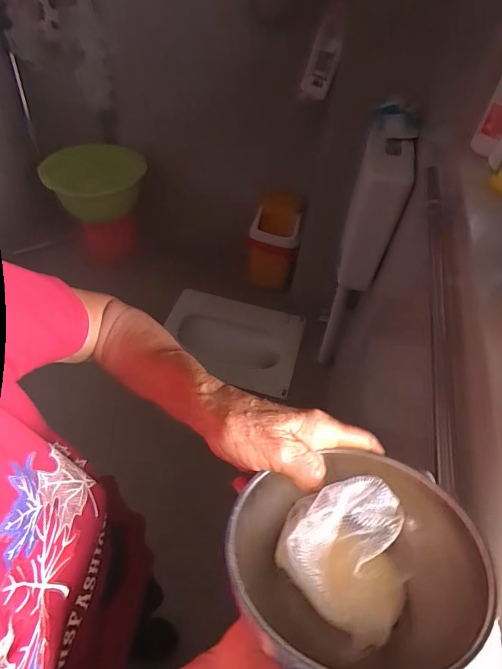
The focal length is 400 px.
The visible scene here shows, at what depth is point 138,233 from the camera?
207.6cm

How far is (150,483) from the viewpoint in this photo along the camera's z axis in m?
0.651

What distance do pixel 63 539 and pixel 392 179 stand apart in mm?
915

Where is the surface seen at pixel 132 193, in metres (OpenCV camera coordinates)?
(-0.473, -0.564, 1.598)

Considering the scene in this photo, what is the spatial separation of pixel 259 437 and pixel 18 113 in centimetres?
199.4

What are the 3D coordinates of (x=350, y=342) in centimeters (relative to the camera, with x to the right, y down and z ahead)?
(41.0, 3.3, 164.8)

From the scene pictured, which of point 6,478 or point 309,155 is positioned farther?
point 309,155

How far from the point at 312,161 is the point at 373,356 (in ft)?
2.758

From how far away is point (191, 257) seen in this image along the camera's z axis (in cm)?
208.5

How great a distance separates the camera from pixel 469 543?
22.3 centimetres

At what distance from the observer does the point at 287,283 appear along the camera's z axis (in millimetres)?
1894

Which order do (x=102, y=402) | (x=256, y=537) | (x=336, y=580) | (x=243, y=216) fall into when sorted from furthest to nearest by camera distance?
(x=243, y=216) > (x=102, y=402) > (x=256, y=537) > (x=336, y=580)

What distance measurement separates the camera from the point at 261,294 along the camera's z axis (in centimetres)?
199.9

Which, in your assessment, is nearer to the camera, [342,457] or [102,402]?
[342,457]

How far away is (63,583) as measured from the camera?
315mm

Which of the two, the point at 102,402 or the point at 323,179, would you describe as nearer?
the point at 102,402

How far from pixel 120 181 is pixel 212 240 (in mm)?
516

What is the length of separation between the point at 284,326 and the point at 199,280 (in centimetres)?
57.1

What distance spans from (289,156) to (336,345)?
0.813 m

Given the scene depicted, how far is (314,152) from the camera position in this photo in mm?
1618

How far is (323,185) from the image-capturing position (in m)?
1.694

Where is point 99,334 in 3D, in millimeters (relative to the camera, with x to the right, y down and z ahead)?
(-139, 0, 368)

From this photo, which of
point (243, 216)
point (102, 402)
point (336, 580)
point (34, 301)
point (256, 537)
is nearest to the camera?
point (336, 580)
